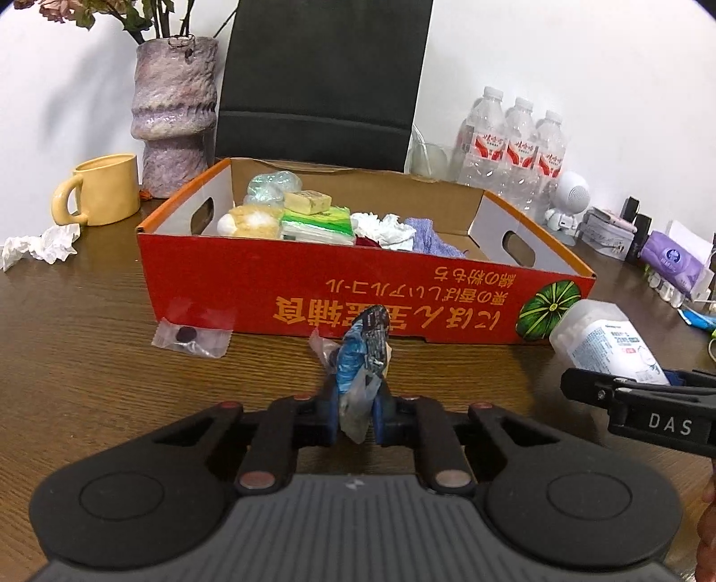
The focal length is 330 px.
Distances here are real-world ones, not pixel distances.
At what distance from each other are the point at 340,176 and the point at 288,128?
0.10 m

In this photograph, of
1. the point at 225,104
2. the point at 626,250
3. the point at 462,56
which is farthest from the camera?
the point at 626,250

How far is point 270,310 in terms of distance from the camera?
204 mm

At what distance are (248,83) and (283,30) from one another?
86mm

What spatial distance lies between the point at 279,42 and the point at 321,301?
1.174 ft

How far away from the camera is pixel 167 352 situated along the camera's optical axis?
0.620 ft

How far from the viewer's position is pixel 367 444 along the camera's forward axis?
0.522ft

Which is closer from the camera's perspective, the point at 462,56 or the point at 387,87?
the point at 387,87

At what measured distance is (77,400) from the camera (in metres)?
0.14

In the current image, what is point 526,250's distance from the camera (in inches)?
12.35

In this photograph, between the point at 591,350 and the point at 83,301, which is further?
the point at 83,301

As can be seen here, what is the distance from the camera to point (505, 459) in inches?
2.48

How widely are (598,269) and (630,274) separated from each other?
128 mm

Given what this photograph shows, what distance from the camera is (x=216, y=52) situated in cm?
35.2

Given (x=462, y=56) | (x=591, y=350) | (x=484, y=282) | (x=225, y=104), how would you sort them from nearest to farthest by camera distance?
1. (x=591, y=350)
2. (x=484, y=282)
3. (x=225, y=104)
4. (x=462, y=56)

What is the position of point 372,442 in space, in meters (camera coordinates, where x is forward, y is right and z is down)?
(0.161, 0.009, 0.073)

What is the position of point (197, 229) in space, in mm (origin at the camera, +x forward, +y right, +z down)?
(266, -140, -62)

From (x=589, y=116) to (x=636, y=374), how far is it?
601 mm

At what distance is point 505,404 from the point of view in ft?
0.64

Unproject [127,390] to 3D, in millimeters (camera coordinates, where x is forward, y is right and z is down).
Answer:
(157, -134, 53)

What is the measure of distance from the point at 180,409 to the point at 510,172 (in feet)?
1.81

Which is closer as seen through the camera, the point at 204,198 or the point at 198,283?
the point at 198,283

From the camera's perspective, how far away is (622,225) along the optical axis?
51.6 centimetres
